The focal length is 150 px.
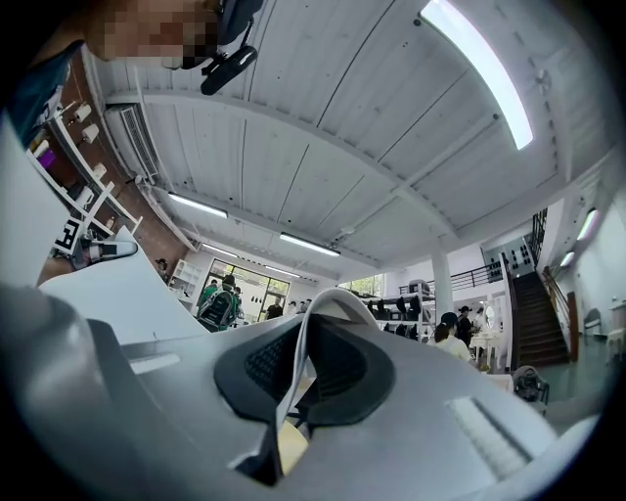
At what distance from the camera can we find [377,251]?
3.180 m

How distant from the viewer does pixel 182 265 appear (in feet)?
14.022

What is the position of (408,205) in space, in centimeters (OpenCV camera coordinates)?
(134.3, -56.9, 183.9)

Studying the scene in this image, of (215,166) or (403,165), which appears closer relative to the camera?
(403,165)

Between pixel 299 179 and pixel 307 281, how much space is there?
425.6cm

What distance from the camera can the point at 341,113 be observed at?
3.438 feet

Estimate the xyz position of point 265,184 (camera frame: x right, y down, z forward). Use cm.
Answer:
(-69.1, -90.1, 200.9)

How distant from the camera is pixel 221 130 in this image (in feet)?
4.267

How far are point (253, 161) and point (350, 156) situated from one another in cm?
123.3

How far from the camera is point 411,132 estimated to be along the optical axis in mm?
1019

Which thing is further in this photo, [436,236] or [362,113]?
[436,236]

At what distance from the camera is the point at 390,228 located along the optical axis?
2364 millimetres

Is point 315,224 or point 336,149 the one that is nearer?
point 336,149

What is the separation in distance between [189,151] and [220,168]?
1.866 feet

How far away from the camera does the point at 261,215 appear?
2739 mm

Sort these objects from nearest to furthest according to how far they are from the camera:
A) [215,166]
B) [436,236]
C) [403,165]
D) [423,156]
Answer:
[423,156] → [403,165] → [215,166] → [436,236]

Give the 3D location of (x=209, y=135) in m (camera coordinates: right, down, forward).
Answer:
(-1.279, -1.374, 1.352)

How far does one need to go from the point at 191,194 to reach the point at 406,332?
448.9 cm

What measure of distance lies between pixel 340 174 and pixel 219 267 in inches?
206.08

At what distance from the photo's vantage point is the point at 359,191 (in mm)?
1820

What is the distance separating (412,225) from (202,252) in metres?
6.266

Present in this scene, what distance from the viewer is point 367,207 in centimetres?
204.4

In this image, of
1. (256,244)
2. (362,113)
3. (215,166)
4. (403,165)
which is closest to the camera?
(362,113)
